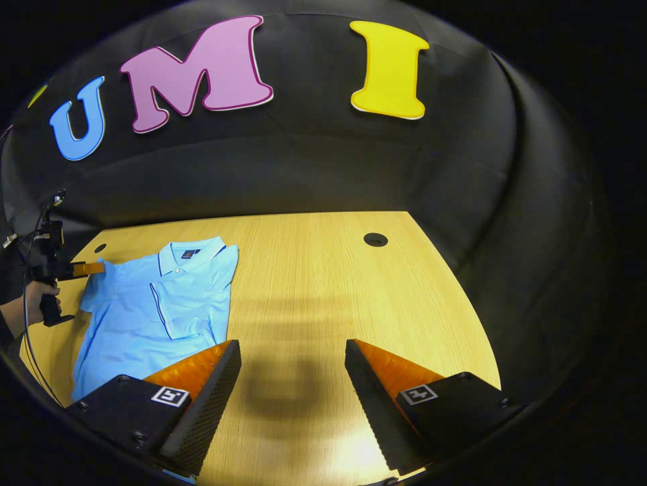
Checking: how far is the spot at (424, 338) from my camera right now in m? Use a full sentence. The camera is separated from the spot at (424, 338) by 0.264 metres.
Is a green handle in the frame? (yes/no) no
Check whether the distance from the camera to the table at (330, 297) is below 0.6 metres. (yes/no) yes
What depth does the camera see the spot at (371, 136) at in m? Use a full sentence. In this image, the depth of the spot at (371, 136) is roughly 0.409 metres.
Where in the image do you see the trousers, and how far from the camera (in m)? I don't see the trousers anywhere in the frame.
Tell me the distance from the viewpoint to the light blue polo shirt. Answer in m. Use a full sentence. Along the camera's viewing axis, the light blue polo shirt is 0.275 metres out.
